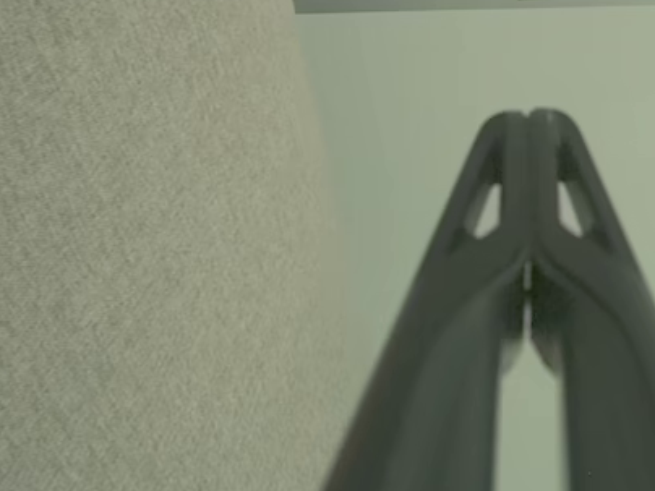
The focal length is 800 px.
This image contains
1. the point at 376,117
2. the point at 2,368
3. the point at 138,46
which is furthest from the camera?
the point at 376,117

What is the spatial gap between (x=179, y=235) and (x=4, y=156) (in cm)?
9.0

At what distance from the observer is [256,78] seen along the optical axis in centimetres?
35.9

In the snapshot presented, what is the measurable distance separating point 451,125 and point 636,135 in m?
0.188

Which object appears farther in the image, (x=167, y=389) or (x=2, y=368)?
(x=167, y=389)

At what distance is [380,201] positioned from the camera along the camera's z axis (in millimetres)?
893

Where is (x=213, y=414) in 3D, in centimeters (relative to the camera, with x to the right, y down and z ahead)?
(-3.9, 6.0, 32.3)

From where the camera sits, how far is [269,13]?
1.235ft

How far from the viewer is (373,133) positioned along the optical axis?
0.835m

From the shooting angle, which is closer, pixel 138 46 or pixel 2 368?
pixel 2 368

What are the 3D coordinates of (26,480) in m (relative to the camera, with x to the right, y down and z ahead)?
(-0.071, 0.056, 0.225)

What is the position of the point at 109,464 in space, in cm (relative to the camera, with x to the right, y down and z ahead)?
(-6.0, 6.1, 25.9)

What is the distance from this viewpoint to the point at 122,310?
10.20 inches

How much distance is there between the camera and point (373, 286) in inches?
38.17

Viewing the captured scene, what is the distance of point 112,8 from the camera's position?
0.247 metres

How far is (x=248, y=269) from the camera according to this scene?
0.352 metres

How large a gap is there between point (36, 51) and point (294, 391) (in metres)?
0.231

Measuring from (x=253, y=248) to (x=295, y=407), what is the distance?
3.71 inches

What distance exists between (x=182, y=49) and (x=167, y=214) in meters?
0.059

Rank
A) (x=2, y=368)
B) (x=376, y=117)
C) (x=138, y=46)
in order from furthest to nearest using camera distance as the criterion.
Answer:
(x=376, y=117), (x=138, y=46), (x=2, y=368)

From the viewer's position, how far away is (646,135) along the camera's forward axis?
74.3cm

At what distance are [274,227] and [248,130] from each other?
5.2cm
